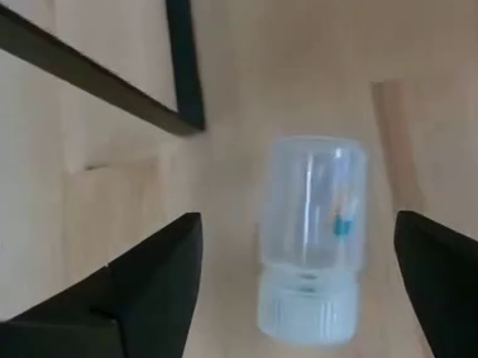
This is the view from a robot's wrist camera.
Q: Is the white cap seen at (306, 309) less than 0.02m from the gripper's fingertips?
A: nope
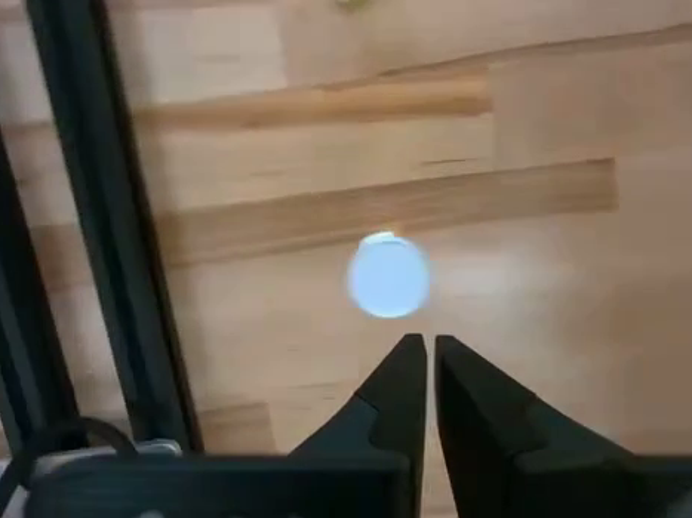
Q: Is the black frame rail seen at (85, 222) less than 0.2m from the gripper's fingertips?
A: yep
